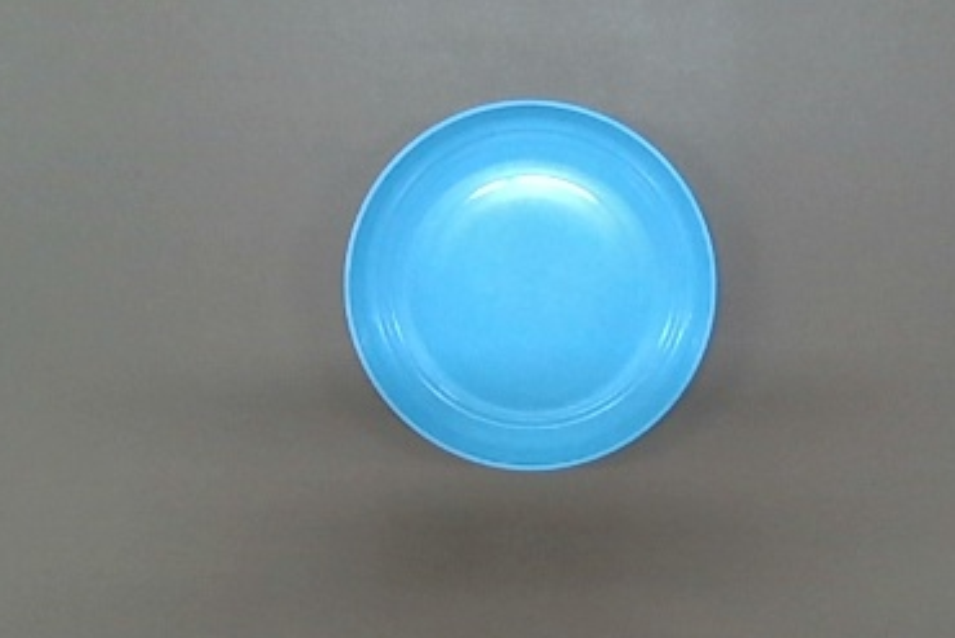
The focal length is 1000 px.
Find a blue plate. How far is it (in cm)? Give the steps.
Position in the image: (530, 288)
Edges: (344, 286), (718, 286)
Apparent size = 718 - 344 = 374 px
True size ≈ 20.0 cm
Depth = focal length · true size / apparent size = 1000 · 20.0 / 374 = 53.5 cm
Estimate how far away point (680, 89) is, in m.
0.538
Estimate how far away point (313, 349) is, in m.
0.565
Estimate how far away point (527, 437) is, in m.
0.553
